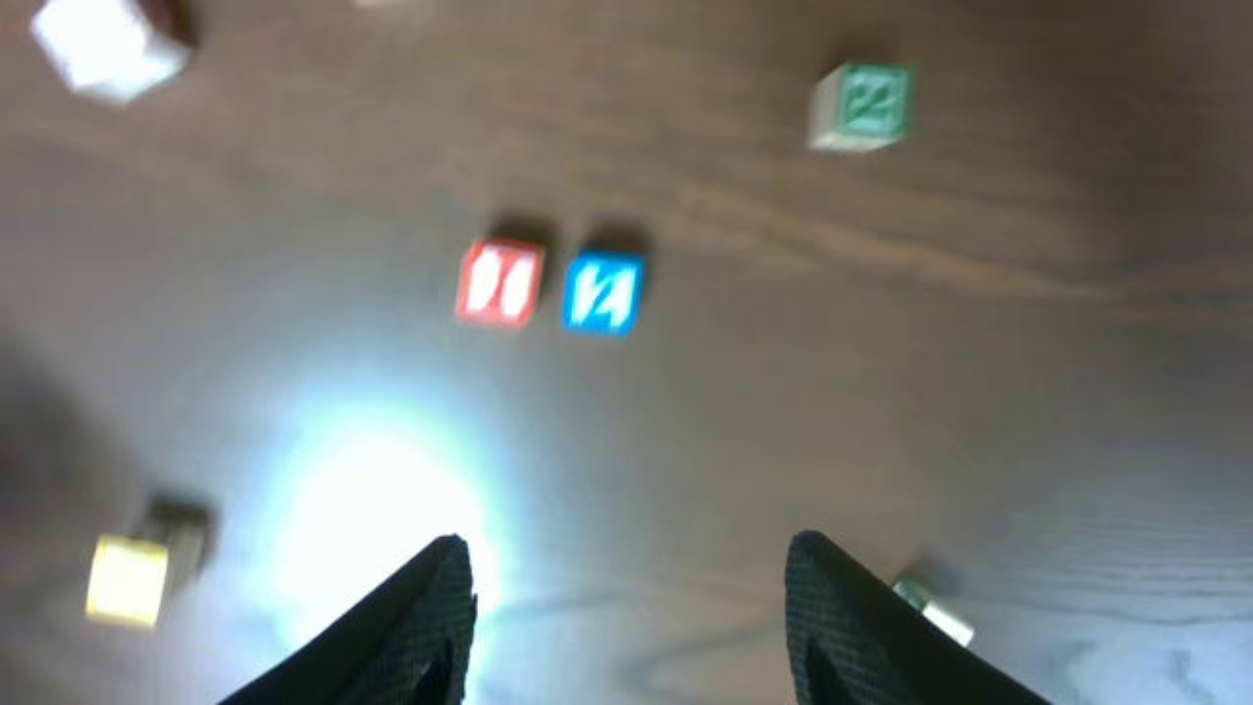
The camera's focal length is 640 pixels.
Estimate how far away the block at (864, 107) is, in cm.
29.0
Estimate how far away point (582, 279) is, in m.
0.274
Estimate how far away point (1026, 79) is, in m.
0.304
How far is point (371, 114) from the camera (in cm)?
28.6
